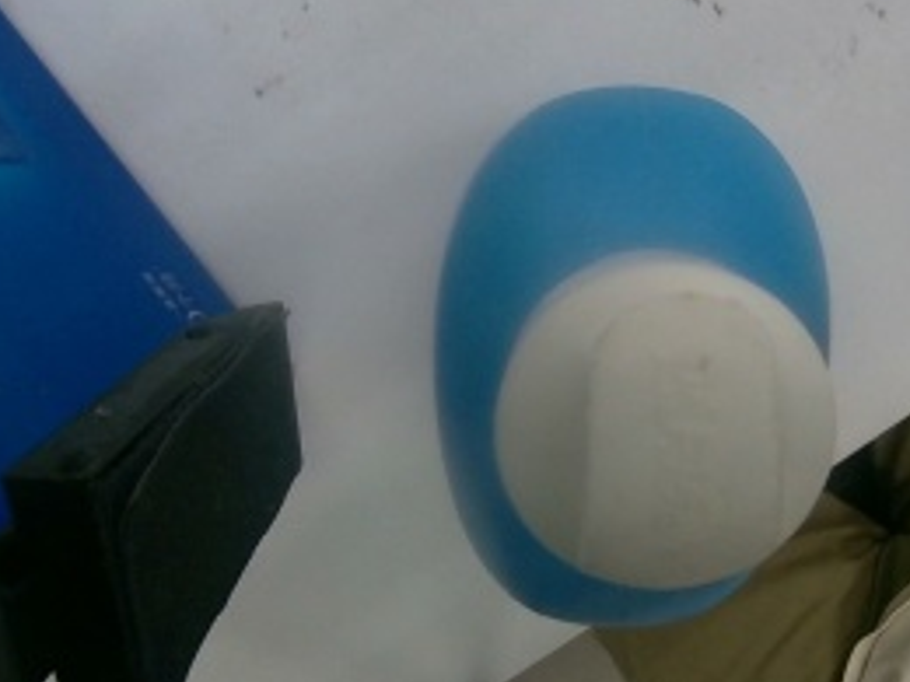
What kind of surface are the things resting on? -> They are on a plain white surface with a few dark marks.
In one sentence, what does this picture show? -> It shows a close view from above of a blue and white capped container beside a dark boxy object and a flat blue item.
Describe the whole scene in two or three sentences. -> A blue container with a round, pale lid is seen from above on a white surface with a few dark specks. To its left are a dark, boxy object and a flat, bright blue item with small pale print. Some khaki-coloured fabric shows at the lower right.
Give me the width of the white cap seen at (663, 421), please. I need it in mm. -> 28
